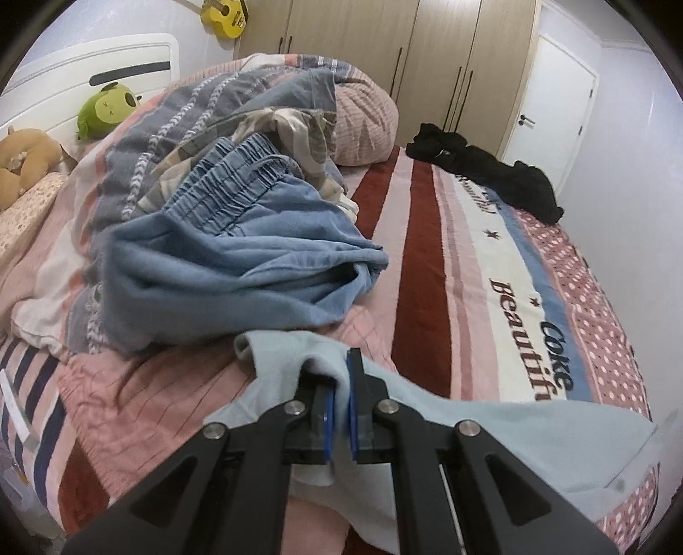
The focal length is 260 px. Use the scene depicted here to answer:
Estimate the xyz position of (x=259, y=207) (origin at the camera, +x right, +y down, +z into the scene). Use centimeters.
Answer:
(-7.4, -7.5, 22.9)

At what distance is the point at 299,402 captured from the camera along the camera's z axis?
0.269ft

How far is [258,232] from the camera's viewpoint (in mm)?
227

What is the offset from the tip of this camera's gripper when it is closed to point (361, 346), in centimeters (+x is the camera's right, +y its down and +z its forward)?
(1.6, 0.7, 5.5)

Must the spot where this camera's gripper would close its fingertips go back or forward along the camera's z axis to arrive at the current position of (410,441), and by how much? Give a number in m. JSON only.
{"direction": "back", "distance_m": 0.069}

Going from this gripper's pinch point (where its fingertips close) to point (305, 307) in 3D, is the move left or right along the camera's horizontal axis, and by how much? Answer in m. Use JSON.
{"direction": "left", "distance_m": 0.021}

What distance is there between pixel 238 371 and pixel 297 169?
19.8cm

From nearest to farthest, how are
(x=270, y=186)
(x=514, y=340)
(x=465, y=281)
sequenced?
(x=270, y=186)
(x=514, y=340)
(x=465, y=281)

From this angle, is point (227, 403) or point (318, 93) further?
point (318, 93)

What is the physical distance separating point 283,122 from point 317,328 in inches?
7.49

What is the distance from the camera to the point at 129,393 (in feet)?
0.449

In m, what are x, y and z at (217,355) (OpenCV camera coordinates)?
(-0.088, 0.049, 0.170)

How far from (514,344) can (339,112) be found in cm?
54.5

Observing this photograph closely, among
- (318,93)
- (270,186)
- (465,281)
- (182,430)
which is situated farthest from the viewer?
(465,281)

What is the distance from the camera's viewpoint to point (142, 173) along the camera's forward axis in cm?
22.3

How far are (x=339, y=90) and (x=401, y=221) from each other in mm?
370

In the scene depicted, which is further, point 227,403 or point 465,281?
point 465,281

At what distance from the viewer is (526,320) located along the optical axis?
0.355 metres

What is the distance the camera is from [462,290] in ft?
1.254

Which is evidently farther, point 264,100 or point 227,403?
point 264,100

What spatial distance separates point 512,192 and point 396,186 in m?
0.495

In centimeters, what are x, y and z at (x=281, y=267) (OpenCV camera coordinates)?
(-3.4, -1.2, 14.9)

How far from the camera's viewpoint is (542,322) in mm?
357

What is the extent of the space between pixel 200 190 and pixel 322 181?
0.202 m

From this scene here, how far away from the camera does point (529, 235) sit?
0.612 metres

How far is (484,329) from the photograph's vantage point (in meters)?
0.329

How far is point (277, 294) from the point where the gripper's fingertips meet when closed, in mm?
49
